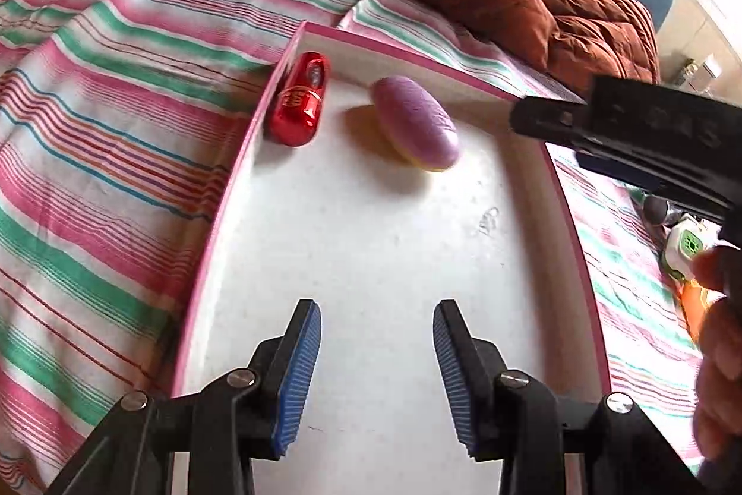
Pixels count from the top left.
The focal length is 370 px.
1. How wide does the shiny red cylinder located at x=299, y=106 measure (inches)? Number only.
0.9
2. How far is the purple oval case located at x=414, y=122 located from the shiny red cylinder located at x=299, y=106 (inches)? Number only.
2.6
